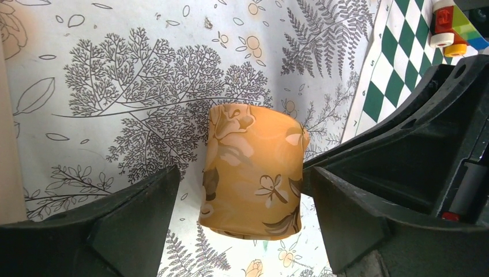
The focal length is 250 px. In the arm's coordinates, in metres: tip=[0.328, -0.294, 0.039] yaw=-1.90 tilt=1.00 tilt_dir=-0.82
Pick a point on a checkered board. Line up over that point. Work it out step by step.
Checkered board: pixel (401, 56)
Going straight down, the gripper lands at: (242, 172)
Gap right in the image ≈ 0.268 m
Gap up in the image ≈ 0.123 m
Image right, in the arm's axes = (cos(yaw), sin(yaw)) = (cos(-1.90), sin(-1.90)) = (-0.323, -0.946)
Image up, in the arm's axes = (-sin(yaw), cos(yaw)) = (0.946, -0.323)
Move = gap right · image right + gap up · image up = 0.268 · (-0.323, -0.946) + 0.123 · (0.946, -0.323) = (0.030, -0.293) m
New position = tip + move = (0.328, -0.294) + (0.030, -0.293) = (0.358, -0.587) m
Length of the move = √(0.030² + (-0.293)²) = 0.295 m
Lined up before the move (within 0.02 m)? 0.295 ≥ 0.02, so no
